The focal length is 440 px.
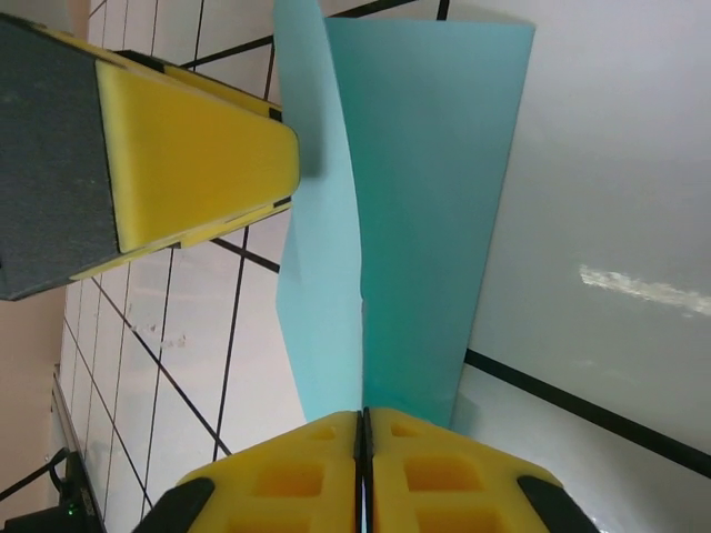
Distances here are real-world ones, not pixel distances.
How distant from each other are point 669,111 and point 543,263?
3.8 centimetres

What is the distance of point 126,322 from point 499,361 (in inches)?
13.79

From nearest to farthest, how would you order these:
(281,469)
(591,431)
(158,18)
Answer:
(281,469)
(591,431)
(158,18)

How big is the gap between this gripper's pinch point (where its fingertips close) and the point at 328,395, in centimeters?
6.2

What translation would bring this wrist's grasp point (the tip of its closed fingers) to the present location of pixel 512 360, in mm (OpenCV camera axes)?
(36, -13, 14)

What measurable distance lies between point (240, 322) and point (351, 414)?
0.462 ft

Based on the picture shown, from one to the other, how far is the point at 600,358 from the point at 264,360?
5.53 inches

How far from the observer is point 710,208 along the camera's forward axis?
79 millimetres

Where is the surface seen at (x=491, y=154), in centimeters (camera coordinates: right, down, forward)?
(3.5, -3.0, 11.3)

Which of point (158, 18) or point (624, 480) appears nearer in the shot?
point (624, 480)

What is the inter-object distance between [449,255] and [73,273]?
3.48 inches

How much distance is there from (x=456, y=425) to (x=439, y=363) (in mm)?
17

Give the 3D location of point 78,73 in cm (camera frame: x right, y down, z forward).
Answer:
(-4.8, -3.4, 7.5)

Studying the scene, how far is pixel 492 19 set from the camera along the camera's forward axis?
0.11m

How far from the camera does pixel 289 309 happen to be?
180 mm

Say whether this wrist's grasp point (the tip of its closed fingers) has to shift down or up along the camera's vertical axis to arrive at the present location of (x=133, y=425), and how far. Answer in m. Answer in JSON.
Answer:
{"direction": "down", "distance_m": 0.088}

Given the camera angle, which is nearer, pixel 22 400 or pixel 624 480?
pixel 624 480

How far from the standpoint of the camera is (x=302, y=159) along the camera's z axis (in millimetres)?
131

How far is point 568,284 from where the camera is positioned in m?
0.10

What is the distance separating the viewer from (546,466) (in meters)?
0.10

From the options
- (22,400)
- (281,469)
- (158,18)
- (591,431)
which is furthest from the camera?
(22,400)

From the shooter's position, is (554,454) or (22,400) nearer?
(554,454)

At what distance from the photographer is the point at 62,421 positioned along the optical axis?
23.66 inches

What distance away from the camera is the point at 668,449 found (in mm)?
82

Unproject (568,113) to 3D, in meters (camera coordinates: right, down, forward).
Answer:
(0.048, -0.036, 0.098)

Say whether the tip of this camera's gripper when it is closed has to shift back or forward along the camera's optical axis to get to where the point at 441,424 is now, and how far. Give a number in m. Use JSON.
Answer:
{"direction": "forward", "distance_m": 0.027}

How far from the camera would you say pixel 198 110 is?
8.6 centimetres
